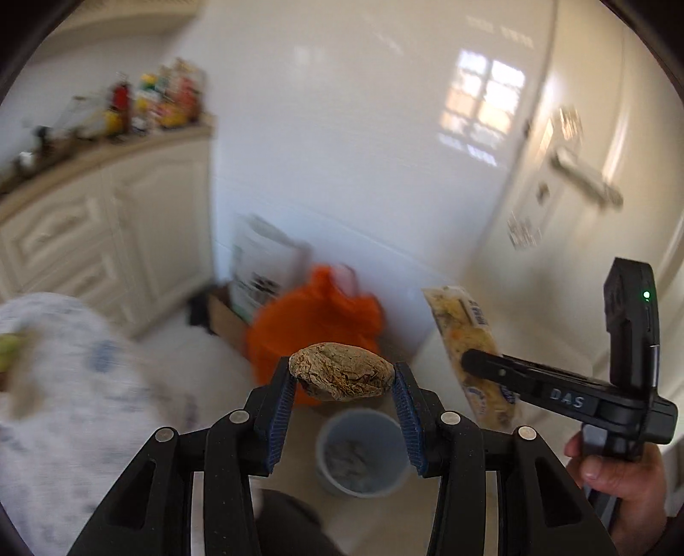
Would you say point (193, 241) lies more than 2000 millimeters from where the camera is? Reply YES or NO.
NO
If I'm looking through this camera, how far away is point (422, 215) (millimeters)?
557
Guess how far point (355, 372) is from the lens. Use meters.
0.105
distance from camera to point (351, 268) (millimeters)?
729
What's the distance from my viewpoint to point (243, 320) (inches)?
34.2
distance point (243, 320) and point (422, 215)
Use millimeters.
661
